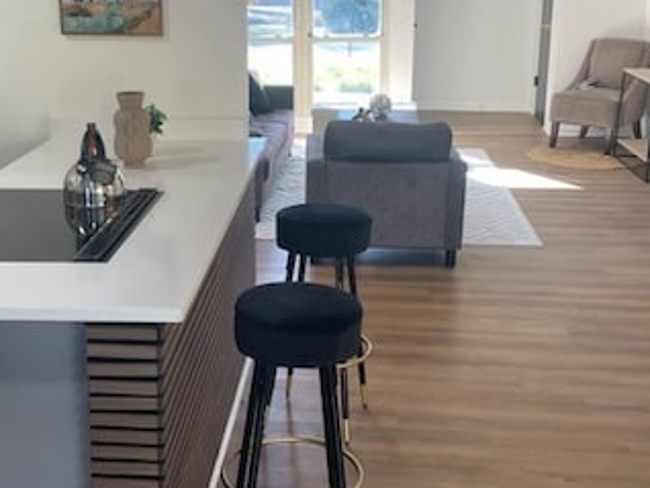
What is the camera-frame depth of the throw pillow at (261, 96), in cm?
770.5
